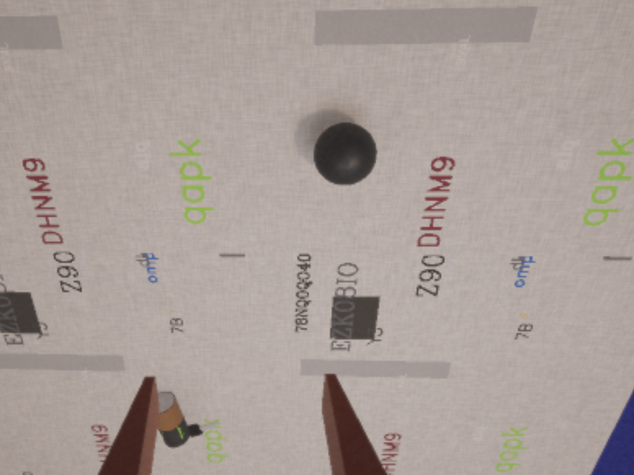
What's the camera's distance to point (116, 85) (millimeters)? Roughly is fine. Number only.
438

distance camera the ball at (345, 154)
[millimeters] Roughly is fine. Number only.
433

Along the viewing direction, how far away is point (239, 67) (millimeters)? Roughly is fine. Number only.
439

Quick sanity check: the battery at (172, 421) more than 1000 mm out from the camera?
no

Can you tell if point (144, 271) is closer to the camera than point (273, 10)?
no

